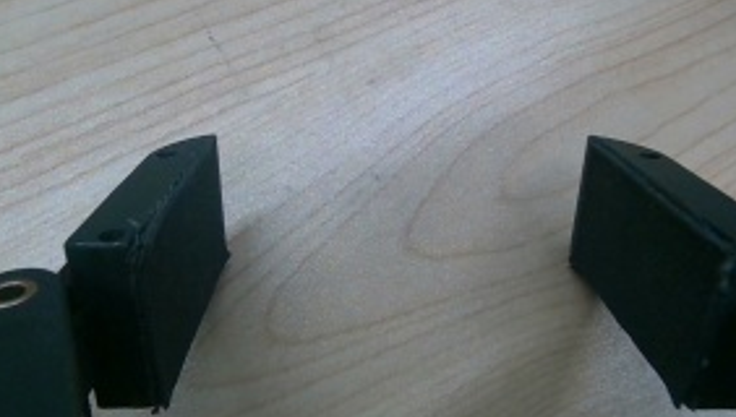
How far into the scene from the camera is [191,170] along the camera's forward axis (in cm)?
7.9

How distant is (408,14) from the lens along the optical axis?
0.13 m

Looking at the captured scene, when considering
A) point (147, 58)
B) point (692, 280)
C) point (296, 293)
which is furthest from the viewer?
point (147, 58)

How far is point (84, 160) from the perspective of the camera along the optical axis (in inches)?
4.45

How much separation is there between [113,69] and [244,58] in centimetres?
2.9

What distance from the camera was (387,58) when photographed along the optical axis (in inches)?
4.91

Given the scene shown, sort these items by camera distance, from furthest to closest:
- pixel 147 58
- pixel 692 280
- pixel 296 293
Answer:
1. pixel 147 58
2. pixel 296 293
3. pixel 692 280

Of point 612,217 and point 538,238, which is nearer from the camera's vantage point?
point 612,217

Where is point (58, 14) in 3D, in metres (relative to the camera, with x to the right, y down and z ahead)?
(-0.073, -0.046, 0.128)

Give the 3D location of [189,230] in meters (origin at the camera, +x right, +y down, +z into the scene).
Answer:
(-0.025, 0.003, 0.078)

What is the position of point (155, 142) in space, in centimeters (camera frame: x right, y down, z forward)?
(-4.4, -1.4, 11.5)

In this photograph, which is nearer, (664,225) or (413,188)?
(664,225)

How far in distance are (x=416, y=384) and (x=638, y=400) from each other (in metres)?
0.04

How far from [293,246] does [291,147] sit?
21mm

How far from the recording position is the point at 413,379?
97 mm

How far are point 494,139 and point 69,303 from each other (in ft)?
0.27

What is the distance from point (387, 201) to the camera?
11.0 cm

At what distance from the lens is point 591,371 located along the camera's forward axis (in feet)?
0.32

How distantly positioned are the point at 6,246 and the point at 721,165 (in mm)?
141

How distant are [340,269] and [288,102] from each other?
3.9 centimetres

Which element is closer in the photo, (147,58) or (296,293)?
(296,293)

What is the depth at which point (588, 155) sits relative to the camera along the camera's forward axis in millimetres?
91

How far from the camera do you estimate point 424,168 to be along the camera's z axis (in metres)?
0.11
